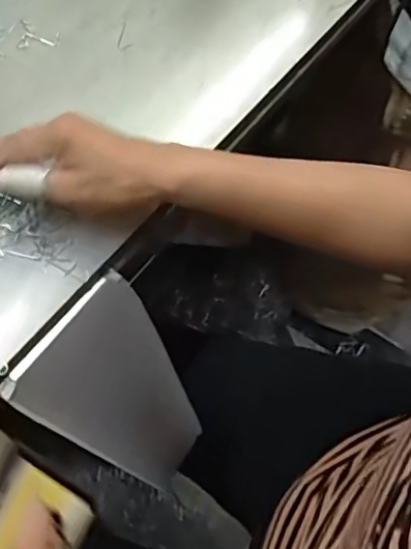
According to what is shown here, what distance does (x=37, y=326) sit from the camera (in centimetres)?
42.6

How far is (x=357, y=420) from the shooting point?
61.9 cm

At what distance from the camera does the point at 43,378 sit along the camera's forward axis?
0.43 metres

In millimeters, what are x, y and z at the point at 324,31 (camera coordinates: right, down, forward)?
(116, -240, 569)

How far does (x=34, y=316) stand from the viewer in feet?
1.40

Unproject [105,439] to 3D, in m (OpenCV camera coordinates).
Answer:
(-0.078, 0.118, 0.468)

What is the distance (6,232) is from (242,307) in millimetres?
761

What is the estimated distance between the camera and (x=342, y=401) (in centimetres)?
62.7

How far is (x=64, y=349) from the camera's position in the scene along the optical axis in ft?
1.45

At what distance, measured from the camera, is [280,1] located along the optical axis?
0.58 m

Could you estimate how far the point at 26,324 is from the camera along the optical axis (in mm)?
425

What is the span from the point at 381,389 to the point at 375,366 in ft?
0.08

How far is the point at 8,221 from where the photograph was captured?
44.5cm

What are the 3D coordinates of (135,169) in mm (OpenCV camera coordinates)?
(-49, -73, 396)
